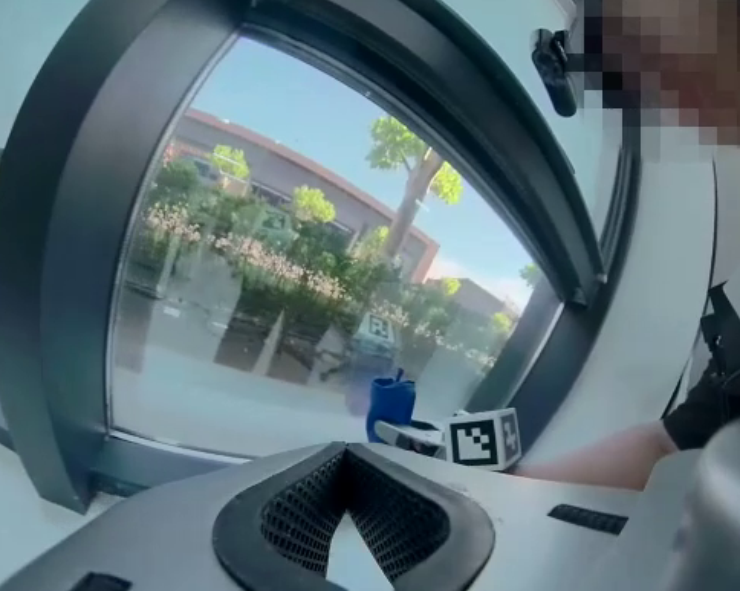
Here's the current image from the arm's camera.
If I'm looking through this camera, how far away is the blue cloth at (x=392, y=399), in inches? 12.9 inches
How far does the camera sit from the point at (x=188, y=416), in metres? 0.259 metres
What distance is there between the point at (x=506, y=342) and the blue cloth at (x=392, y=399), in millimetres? 402 millimetres
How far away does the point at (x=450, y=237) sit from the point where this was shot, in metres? 0.384 metres
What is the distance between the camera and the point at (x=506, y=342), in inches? 22.1 inches
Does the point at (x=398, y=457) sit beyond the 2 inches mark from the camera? Yes
